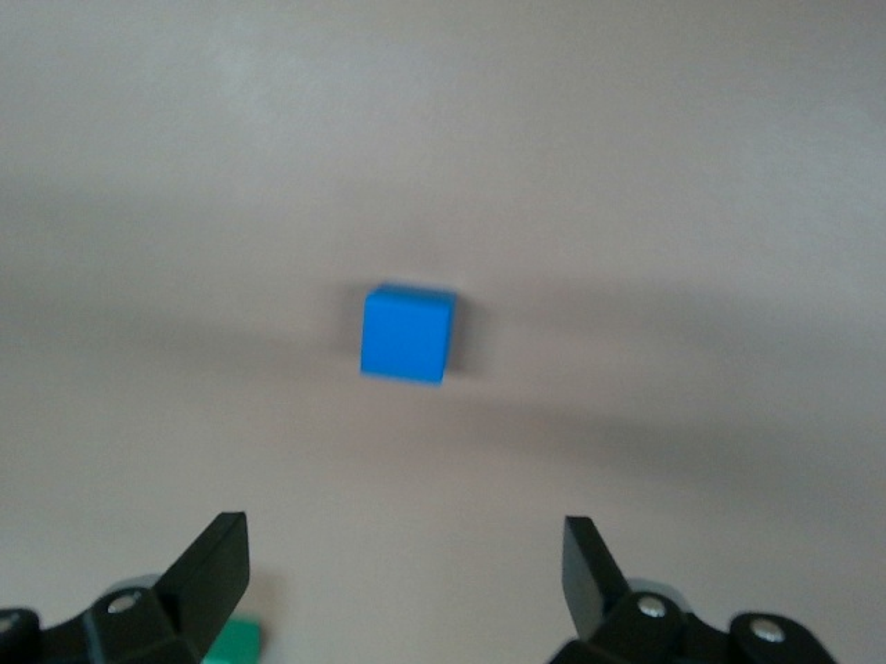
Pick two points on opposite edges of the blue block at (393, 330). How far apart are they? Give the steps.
Real span ~ 4.9 cm
Edges: (363, 327), (449, 338)
Span in the image = sqrt((449 - 363)**2 + (338 - 327)**2) = 87 px
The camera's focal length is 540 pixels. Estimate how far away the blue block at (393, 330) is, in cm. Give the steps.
Distance = focal length * real span / span in the image = 540 * 4.9 / 87 = 30.4 cm
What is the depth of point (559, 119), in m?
0.316
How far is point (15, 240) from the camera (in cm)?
36.5
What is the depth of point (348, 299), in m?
0.358
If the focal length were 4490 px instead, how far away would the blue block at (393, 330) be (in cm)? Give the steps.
Distance = focal length * real span / span in the image = 4490 * 4.9 / 87 = 252.9 cm
